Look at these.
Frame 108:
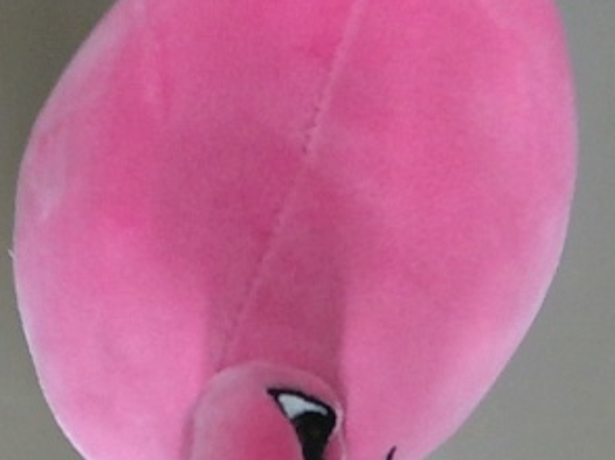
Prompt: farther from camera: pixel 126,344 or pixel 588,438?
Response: Pixel 588,438

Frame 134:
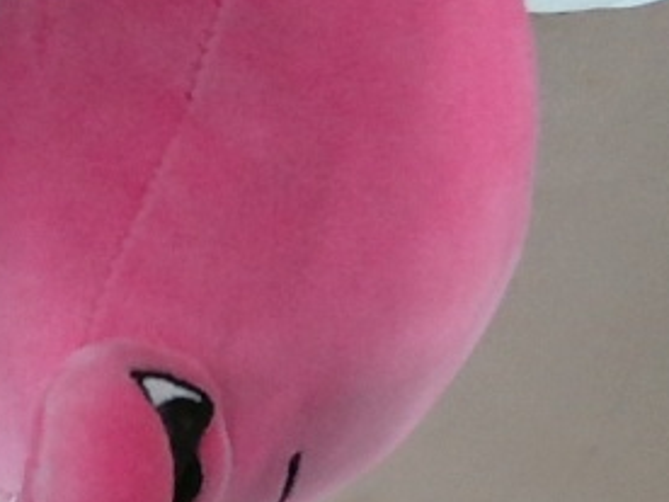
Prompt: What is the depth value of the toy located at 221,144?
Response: Around 15.4cm

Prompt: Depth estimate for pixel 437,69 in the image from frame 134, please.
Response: Around 17.2cm

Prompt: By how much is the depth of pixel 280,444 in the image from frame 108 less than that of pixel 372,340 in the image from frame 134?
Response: 3.5cm

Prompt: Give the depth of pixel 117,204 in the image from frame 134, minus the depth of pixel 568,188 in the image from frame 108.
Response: -2.7cm

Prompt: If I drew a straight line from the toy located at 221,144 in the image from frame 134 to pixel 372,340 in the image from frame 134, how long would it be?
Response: Around 4.2cm

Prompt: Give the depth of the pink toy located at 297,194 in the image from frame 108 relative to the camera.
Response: Around 15.9cm

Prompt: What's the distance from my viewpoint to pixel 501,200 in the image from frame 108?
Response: Around 16.6cm

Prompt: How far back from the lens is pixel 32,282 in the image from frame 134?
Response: Around 14.4cm

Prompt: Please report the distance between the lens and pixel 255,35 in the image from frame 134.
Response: Around 16.0cm

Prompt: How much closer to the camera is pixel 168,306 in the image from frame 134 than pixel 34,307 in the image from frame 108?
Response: 2.6cm

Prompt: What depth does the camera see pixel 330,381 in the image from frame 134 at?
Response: Around 16.0cm

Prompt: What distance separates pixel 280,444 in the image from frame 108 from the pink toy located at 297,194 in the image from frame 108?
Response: Around 5.1cm

